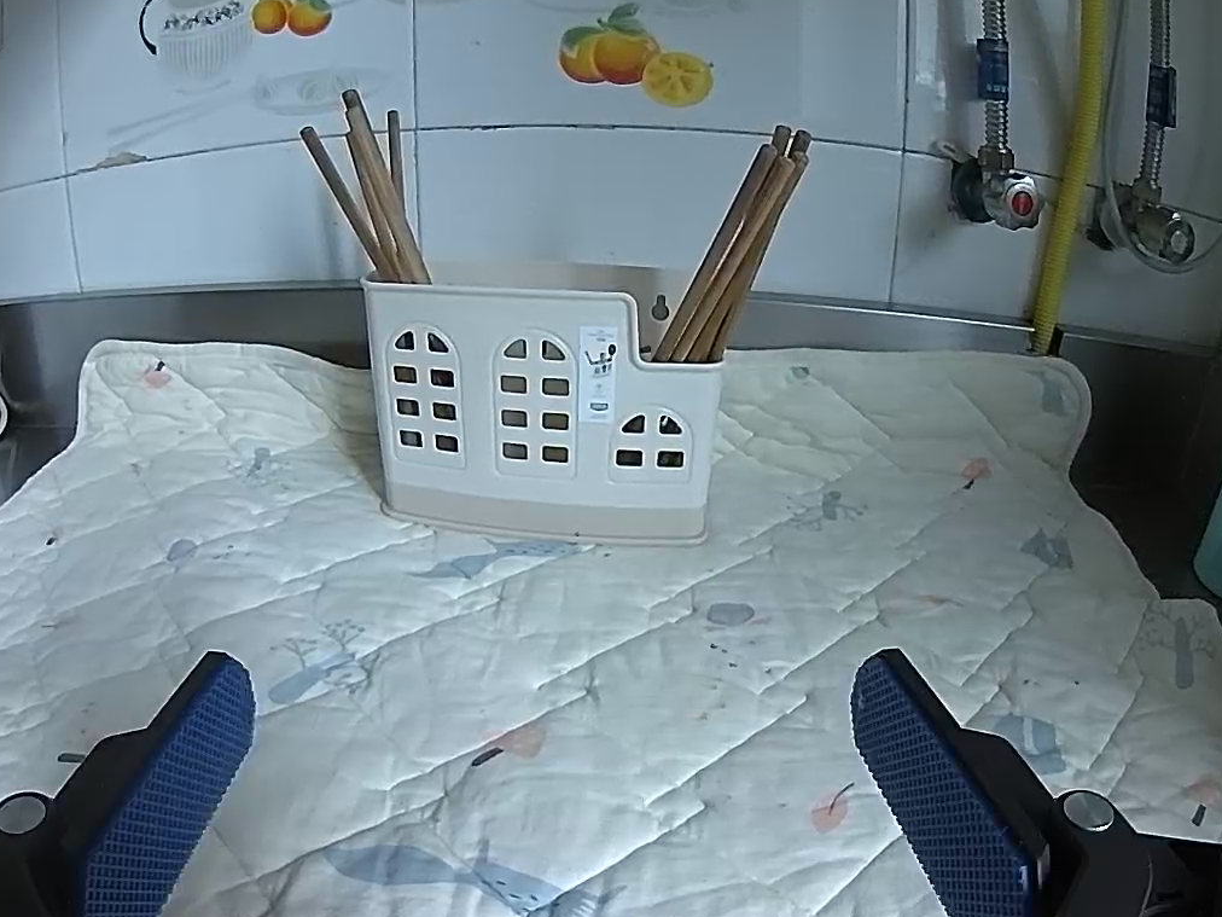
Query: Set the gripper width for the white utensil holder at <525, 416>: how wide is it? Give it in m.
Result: It measures about 0.187 m.
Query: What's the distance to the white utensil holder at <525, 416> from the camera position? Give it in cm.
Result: About 39.2 cm from the camera.
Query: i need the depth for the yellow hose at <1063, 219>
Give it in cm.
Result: Estimated at 40.8 cm.
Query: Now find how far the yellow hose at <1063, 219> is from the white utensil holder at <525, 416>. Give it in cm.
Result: 39.6 cm
